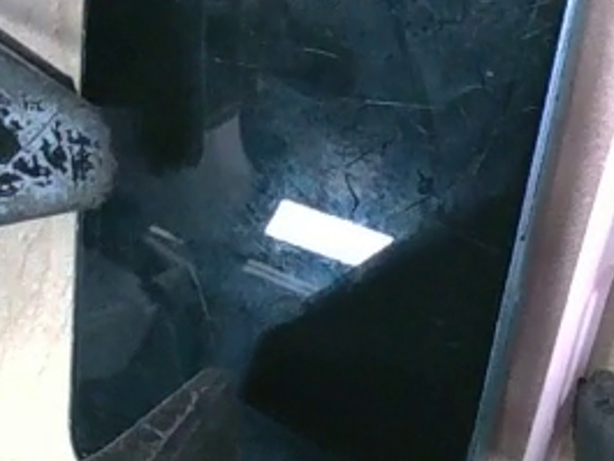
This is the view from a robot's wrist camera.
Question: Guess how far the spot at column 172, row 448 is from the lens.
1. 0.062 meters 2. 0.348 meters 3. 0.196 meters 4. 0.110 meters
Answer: 4. 0.110 meters

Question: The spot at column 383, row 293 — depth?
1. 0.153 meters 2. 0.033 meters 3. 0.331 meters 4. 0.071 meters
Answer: 1. 0.153 meters

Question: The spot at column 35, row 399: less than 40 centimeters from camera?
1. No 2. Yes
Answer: 2. Yes

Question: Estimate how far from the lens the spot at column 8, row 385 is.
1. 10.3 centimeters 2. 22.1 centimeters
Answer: 2. 22.1 centimeters

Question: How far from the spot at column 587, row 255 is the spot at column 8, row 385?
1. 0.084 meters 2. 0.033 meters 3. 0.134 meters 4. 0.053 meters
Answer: 3. 0.134 meters

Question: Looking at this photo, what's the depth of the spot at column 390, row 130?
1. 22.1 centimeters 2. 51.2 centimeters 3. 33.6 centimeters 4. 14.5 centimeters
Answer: 4. 14.5 centimeters

